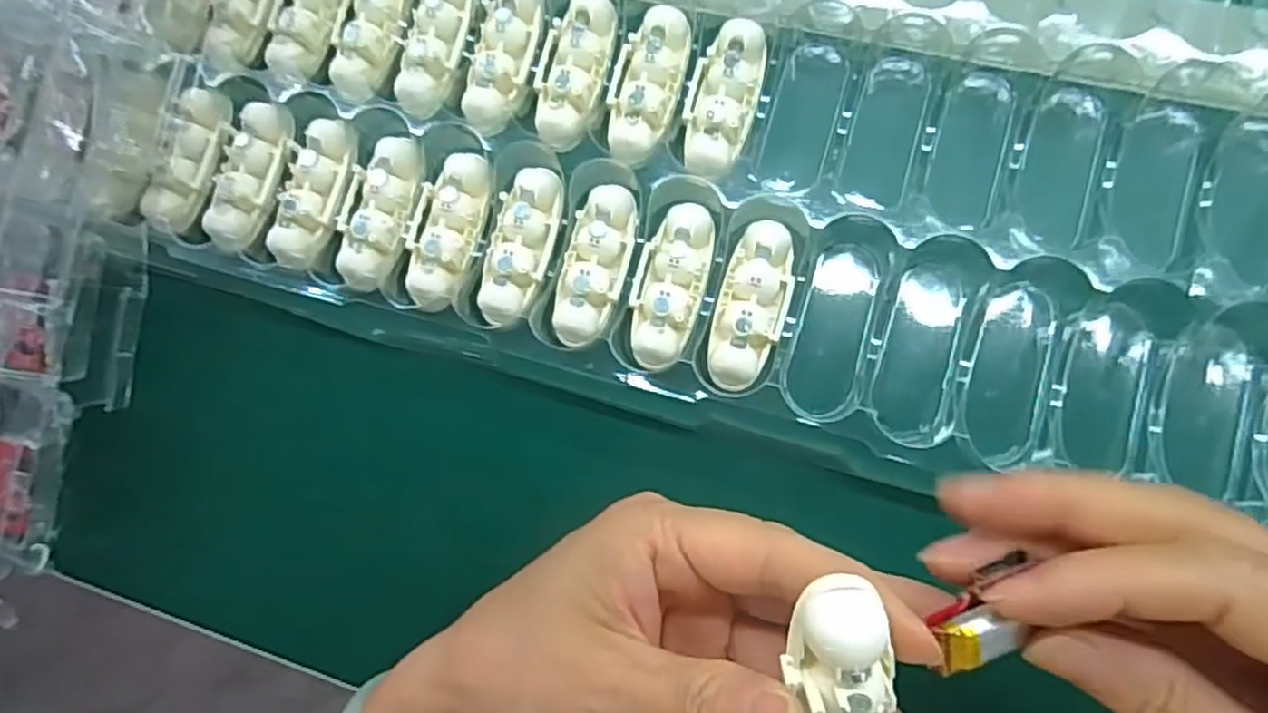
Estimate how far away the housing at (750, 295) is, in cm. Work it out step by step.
Opposite edges: (774, 220), (729, 392)
Actual size ~ 6.5 cm
Size in pixels = sqrt((774 - 729)**2 + (392 - 220)**2) = 178 px
Focal length ~ 730 px
Distance from the camera = focal length * actual size / size in pixels = 730 * 6.5 / 178 = 26.7 cm
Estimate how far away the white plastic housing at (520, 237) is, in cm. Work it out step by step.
Opposite edges: (542, 167), (499, 327)
Actual size ~ 6.5 cm
Size in pixels = sqrt((542 - 499)**2 + (327 - 167)**2) = 166 px
Distance from the camera = focal length * actual size / size in pixels = 730 * 6.5 / 166 = 28.6 cm
